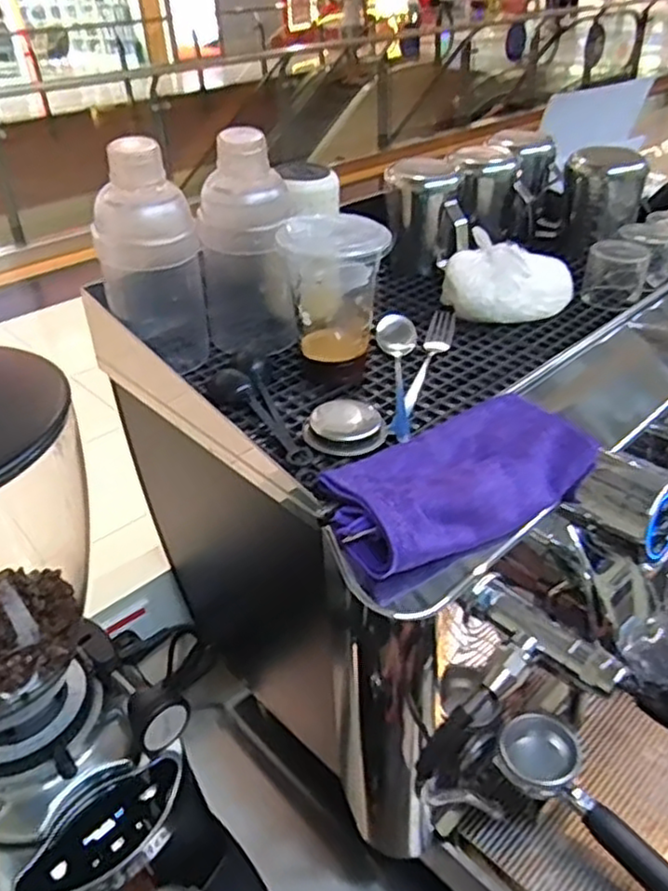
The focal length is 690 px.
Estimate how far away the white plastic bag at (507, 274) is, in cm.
74.5
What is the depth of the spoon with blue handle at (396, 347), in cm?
63.2
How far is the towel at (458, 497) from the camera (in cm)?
52.0
